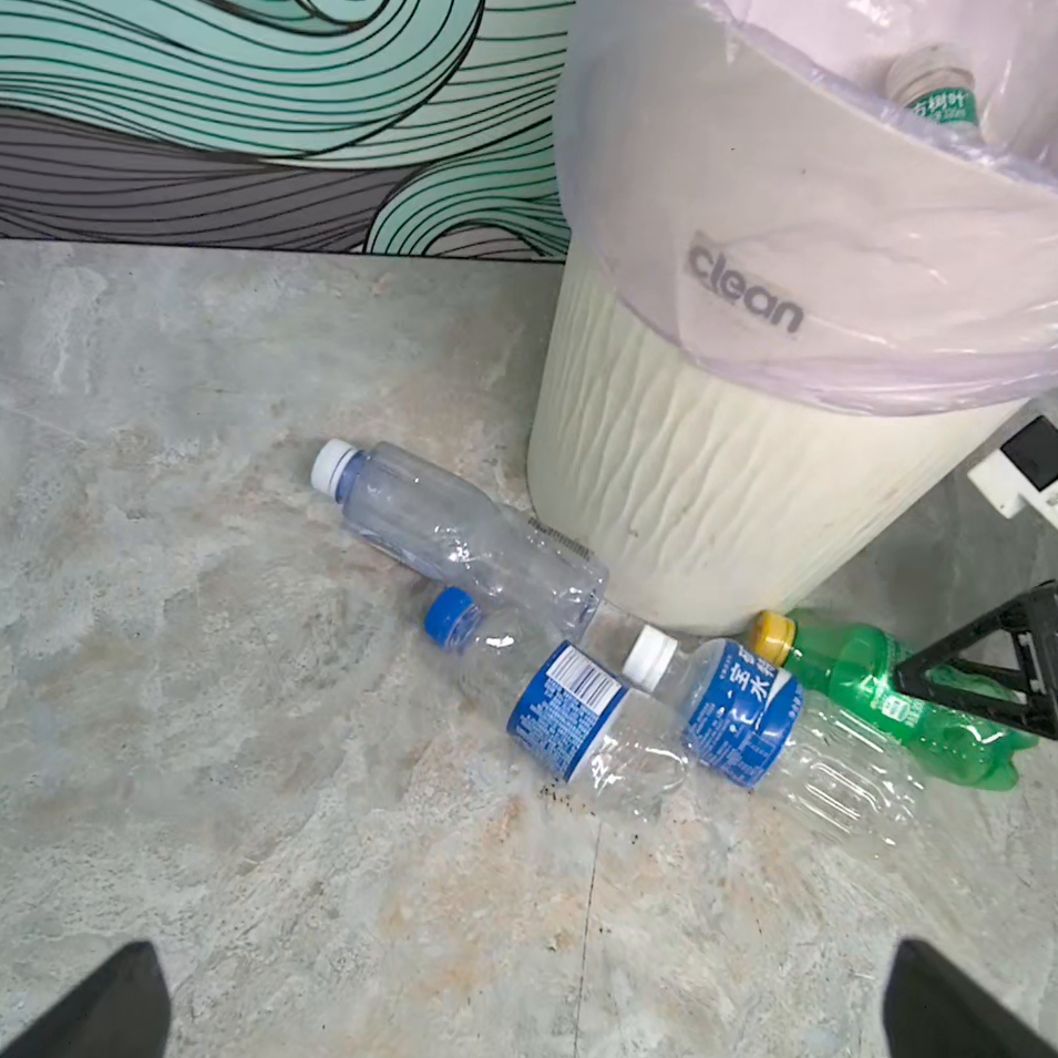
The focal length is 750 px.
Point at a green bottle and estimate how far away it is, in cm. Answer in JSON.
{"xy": [841, 659], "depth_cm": 43.7}
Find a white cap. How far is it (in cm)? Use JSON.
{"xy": [656, 646], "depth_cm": 40.9}
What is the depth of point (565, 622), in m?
0.418
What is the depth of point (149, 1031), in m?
0.088
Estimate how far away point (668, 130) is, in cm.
26.6
